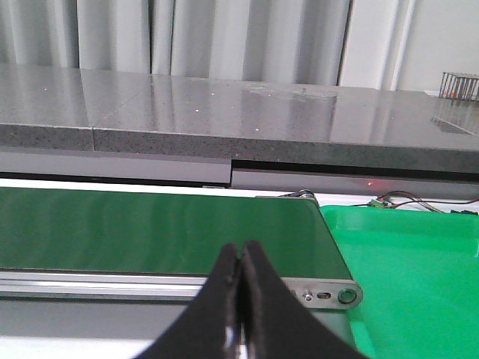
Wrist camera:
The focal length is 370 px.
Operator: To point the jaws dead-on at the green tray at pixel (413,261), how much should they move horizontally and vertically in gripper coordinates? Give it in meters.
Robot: 0.216 right; 0.199 down
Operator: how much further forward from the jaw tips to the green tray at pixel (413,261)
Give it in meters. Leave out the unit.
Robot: 0.301
